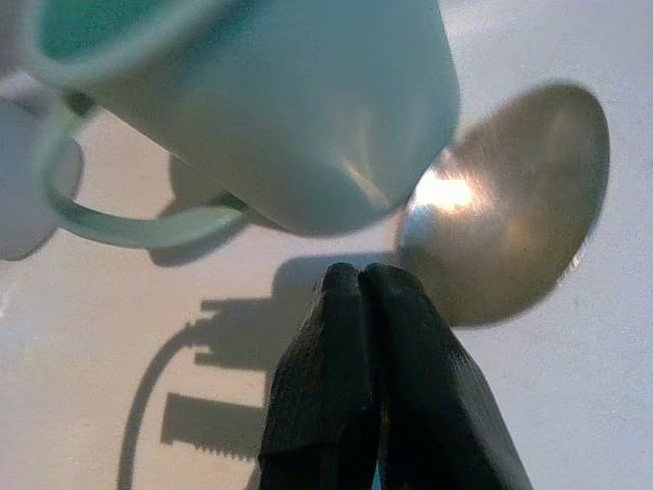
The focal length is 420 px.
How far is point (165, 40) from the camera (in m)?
0.06
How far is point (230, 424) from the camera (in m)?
0.13
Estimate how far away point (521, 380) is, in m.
0.10
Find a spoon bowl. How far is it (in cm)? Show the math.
Position in the image: (510, 204)
Endpoints: (458, 144), (573, 262)
Span in pixels = √((573 − 458)² + (262 − 144)²) = 165 px
Real span ≈ 4.4 cm
Depth = focal length × real span ÷ span in pixels = 420 × 4.4 ÷ 165 = 11.2 cm
